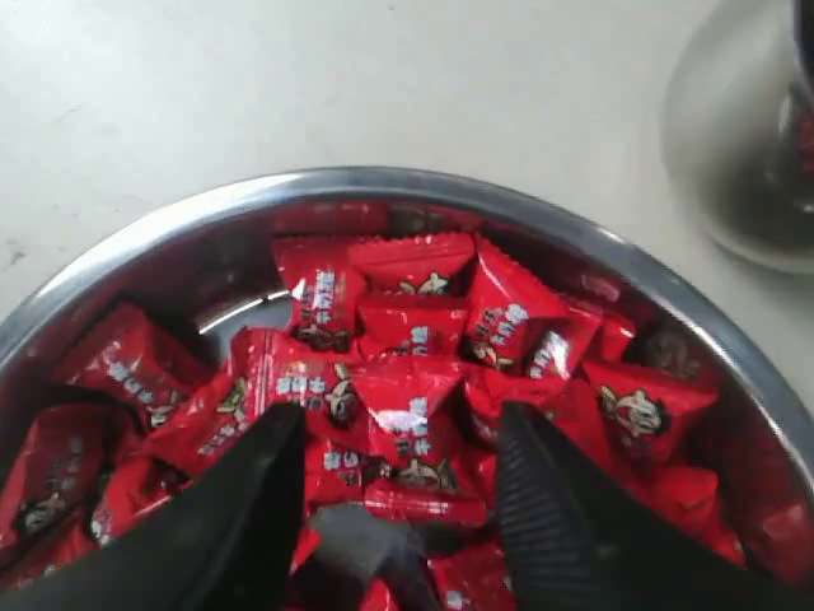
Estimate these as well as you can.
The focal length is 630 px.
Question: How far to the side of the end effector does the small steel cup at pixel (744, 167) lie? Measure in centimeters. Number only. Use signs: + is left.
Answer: -7.0

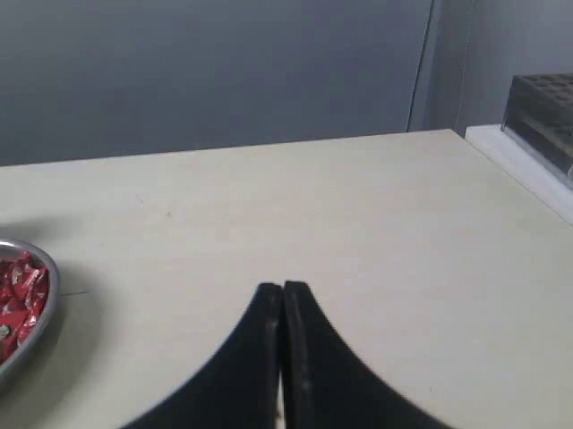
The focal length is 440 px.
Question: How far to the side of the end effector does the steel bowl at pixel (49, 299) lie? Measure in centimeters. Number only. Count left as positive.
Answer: +18.7

